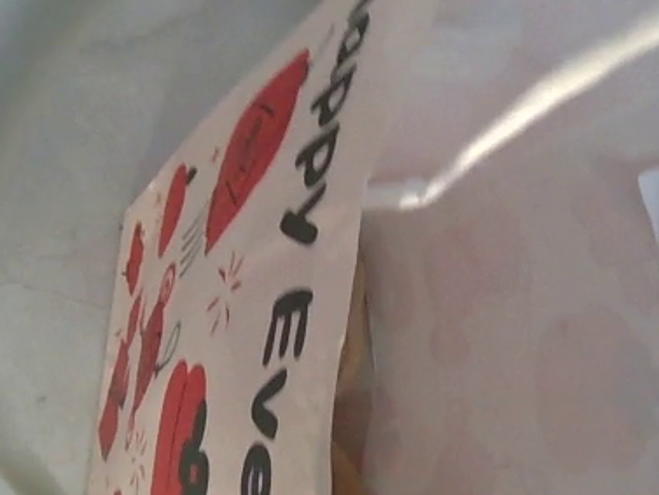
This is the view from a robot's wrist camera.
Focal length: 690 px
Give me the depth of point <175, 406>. Approximately 7.3 inches
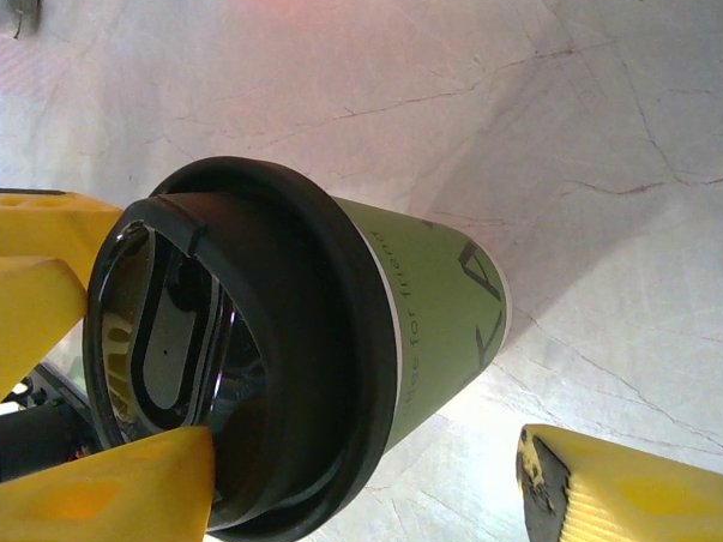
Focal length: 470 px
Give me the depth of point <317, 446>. Approximately 3.2 inches
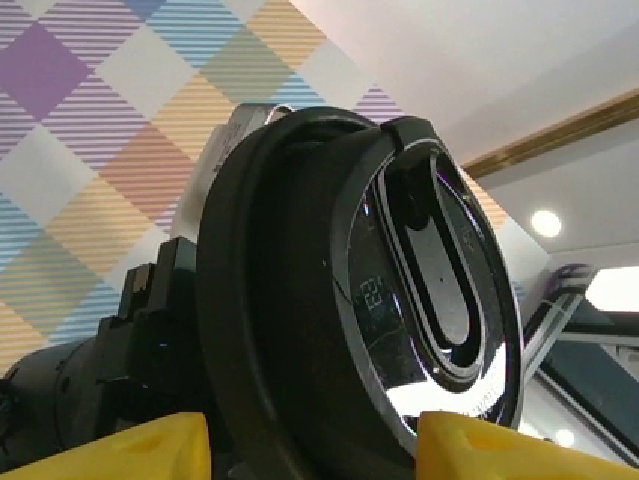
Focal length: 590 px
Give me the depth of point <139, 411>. Approximately 6.7 inches
